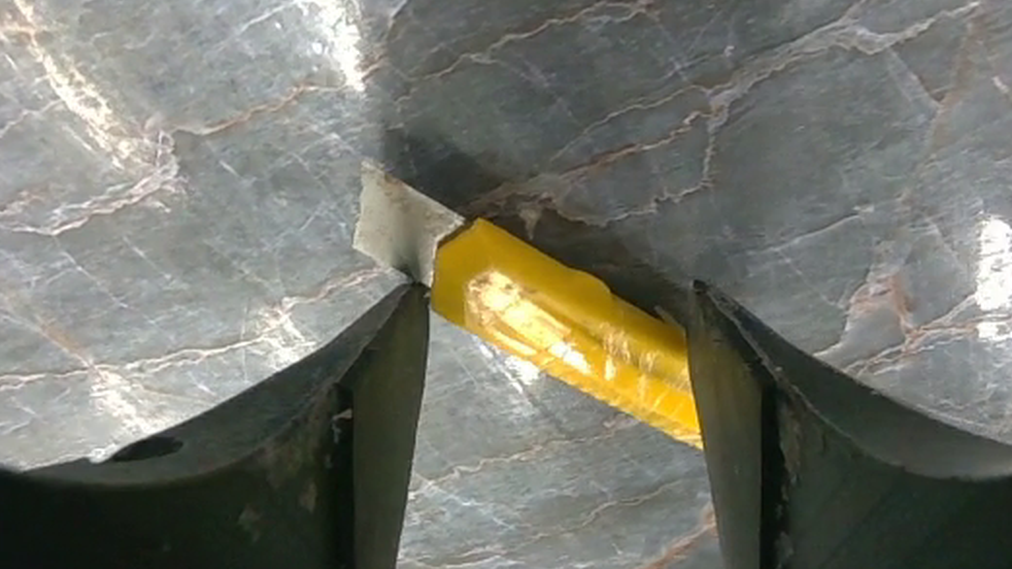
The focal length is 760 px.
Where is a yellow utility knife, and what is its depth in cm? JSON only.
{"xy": [500, 288], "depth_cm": 13.4}
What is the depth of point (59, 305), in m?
0.15
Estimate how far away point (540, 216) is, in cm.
14.0
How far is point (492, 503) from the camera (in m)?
0.20
